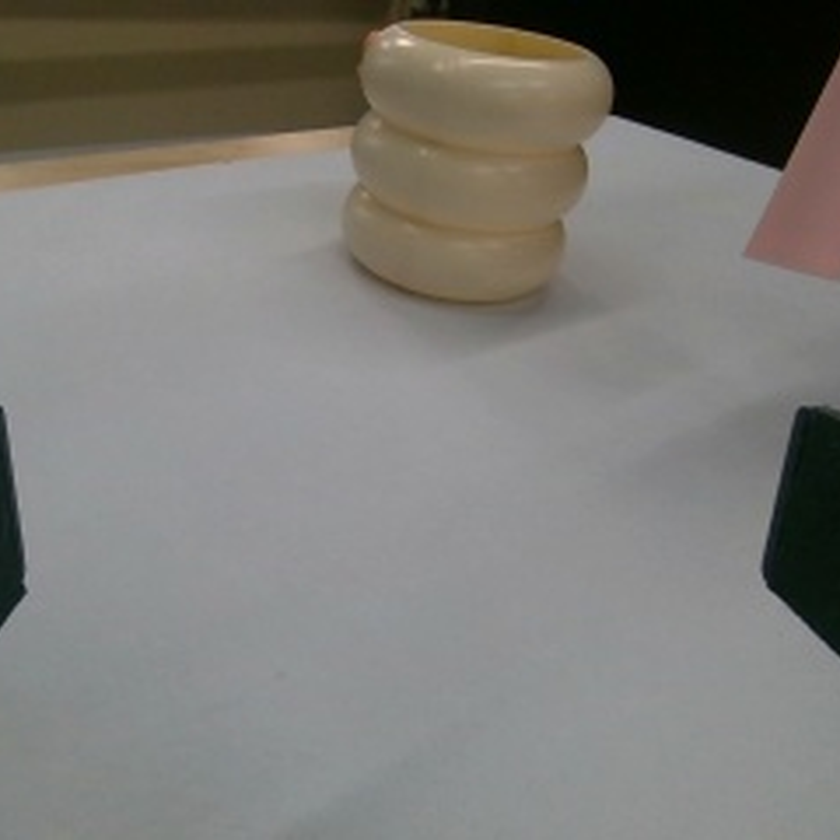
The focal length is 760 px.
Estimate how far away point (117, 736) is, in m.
0.157
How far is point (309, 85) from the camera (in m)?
1.741
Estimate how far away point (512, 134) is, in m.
0.286
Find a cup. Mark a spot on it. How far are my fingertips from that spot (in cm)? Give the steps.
Where the fingertips would meet: at (379, 433), depth ≈ 11.2 cm
Cup: at (477, 159), depth ≈ 29.6 cm
Ahead = object depth - fingertip depth = 29.6 - 11.2 = 18.4 cm
Right of the fingertips ≈ 5.5 cm
Down from the fingertips ≈ -10.4 cm
Distance = √(ahead² + right² + down²) = √(18.4² + 5.5² + (-10.4)²) = 21.8 cm
